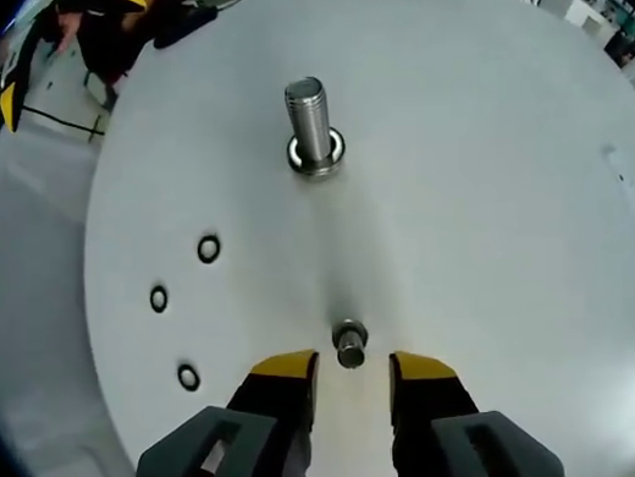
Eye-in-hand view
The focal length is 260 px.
What is the true 3D distance from the point at (423, 305) to the point at (502, 146)?
[A] 9.2 inches [B] 15.3 inches [C] 3.3 inches [D] 5.5 inches
=> [D]
The point at (321, 454) to the point at (263, 269), how far?
[A] 2.9 inches [B] 12.5 inches [C] 4.7 inches [D] 7.6 inches
=> [C]
From the camera's point of view, is the point at (321, 454) or the point at (260, 111) farther away?
[A] the point at (321, 454) [B] the point at (260, 111)
=> [B]
Depth of the point at (502, 146) from the viewer?
[A] 6.1 inches [B] 16.8 inches [C] 10.1 inches [D] 3.6 inches
=> [A]
